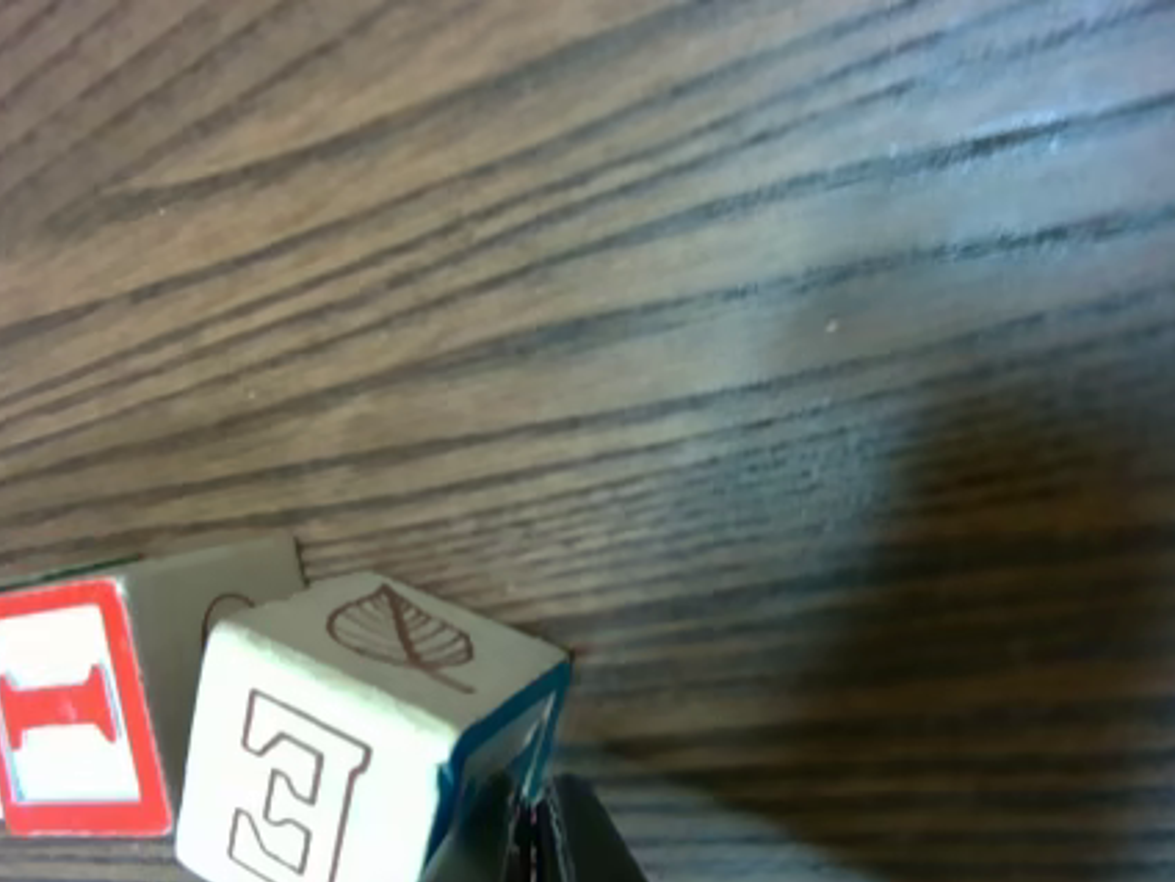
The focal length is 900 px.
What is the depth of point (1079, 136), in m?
0.083
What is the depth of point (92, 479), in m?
0.141
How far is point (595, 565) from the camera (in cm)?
10.7
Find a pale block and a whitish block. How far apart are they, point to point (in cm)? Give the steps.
Pale block: pixel (84, 645), depth ≈ 10.1 cm
Whitish block: pixel (380, 695), depth ≈ 8.7 cm
Gap in the image plane ≈ 3.6 cm
Depth gap = 10.1 − 8.7 = 1.4 cm
Total distance = √(gap in the image plane² + depth gap²) = √(3.6² + 1.4²) = 3.9 cm
